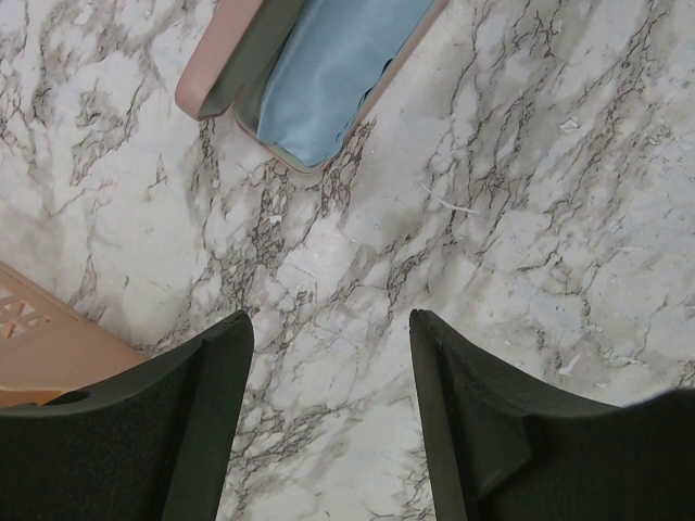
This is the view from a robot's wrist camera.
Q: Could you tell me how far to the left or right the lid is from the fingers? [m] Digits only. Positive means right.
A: -0.038
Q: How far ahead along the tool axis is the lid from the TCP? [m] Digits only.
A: 0.120
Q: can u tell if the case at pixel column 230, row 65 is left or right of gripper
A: left
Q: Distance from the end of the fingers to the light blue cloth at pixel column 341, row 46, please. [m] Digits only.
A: 0.185
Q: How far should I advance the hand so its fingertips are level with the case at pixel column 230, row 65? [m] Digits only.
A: 0.120
